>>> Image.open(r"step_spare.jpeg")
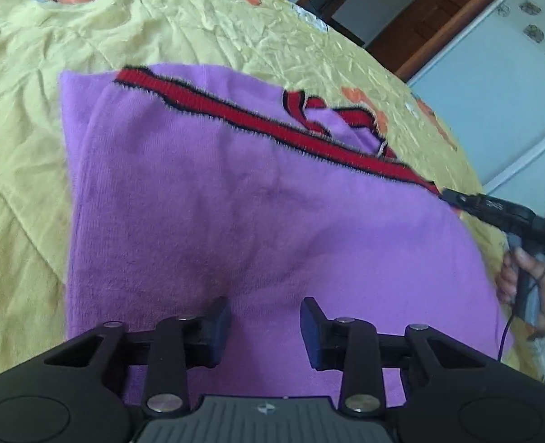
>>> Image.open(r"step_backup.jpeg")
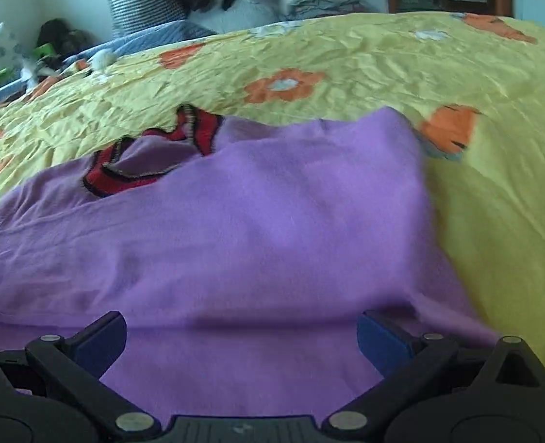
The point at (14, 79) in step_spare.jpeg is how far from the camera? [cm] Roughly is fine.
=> 15cm
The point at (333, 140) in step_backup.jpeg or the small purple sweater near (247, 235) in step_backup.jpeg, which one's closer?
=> the small purple sweater near (247, 235) in step_backup.jpeg
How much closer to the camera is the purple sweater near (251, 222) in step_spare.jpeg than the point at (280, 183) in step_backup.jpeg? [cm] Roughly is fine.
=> 3cm
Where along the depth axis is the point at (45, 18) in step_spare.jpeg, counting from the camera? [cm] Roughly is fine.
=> 18cm
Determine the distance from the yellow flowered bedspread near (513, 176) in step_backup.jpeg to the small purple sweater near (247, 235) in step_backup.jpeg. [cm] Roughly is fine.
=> 18cm
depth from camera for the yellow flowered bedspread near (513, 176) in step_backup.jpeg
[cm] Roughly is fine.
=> 21cm
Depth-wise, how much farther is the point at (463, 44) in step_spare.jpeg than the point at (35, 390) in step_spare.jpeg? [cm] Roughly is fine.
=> 117cm
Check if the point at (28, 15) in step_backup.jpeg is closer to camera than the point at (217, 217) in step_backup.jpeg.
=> no
